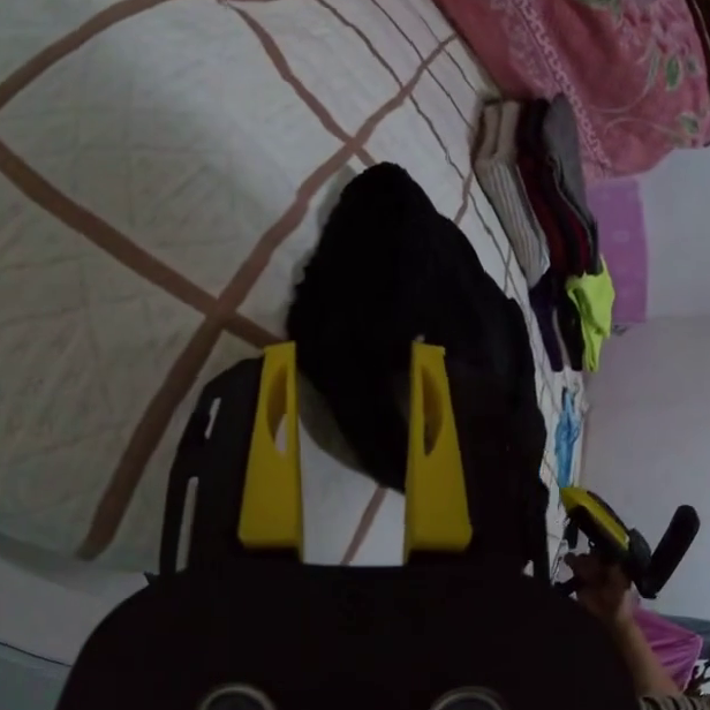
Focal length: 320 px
Operator: distance camera pixel [589, 116]
Reply in plain English.
Robot: Around 0.556 m.
Operator: What is the depth value of pixel [447, 108]? Reply in plain English.
Robot: About 0.480 m.
Operator: does the camera sit more than 0.13 m from pixel [272, 304]
Answer yes or no.
Robot: Yes
Operator: Please determine whether pixel [243, 221] is closer to the camera than pixel [591, 325]. Answer yes or no.
Robot: Yes
Operator: Pixel [572, 266]: more than 1 m from the lens or not? Answer yes or no.
Robot: No
Operator: What's the range from the camera to pixel [272, 165]? Reply in plain English.
Robot: Estimated at 0.216 m.
